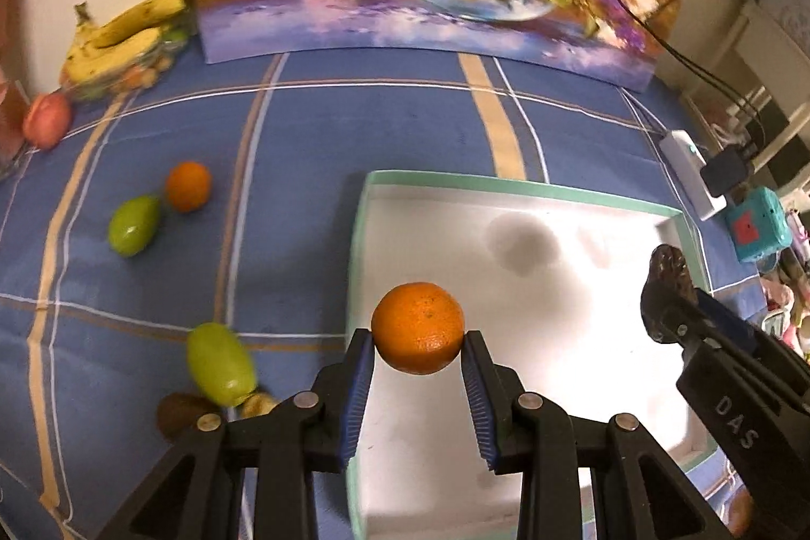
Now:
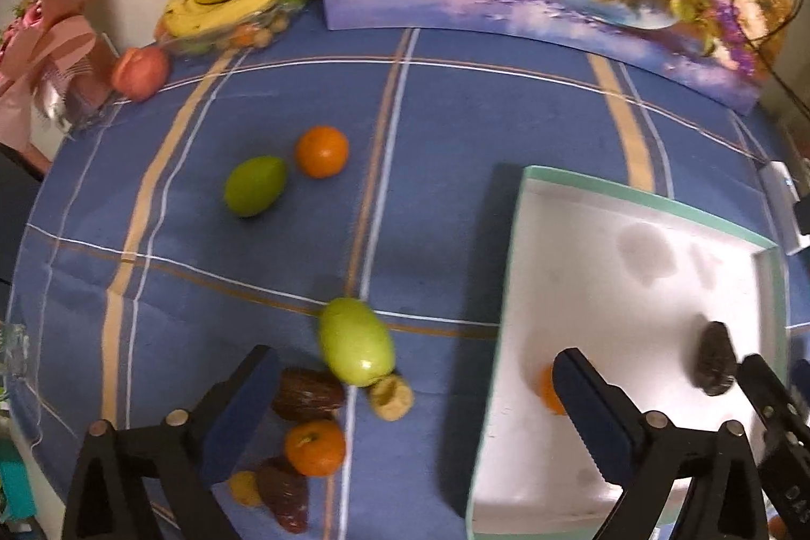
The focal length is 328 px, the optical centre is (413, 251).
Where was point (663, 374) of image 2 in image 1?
[554, 364]
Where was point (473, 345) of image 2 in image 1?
[333, 357]
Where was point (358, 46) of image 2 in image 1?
[230, 77]
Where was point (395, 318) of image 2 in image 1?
[258, 338]
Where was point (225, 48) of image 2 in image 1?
[117, 91]
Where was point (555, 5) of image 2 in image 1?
[420, 10]
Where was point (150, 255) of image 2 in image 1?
[59, 301]
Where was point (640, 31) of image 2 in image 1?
[513, 23]
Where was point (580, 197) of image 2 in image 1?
[435, 196]
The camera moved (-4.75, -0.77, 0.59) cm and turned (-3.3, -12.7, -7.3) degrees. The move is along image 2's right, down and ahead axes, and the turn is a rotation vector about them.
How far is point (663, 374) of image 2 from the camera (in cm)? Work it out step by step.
In image 1: (554, 364)
Lens distortion: too large to triangulate
Depth by eye ≈ 17.0 cm
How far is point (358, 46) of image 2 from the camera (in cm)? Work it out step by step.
In image 1: (230, 77)
Lens distortion: too large to triangulate
Depth by eye ≈ 28.5 cm
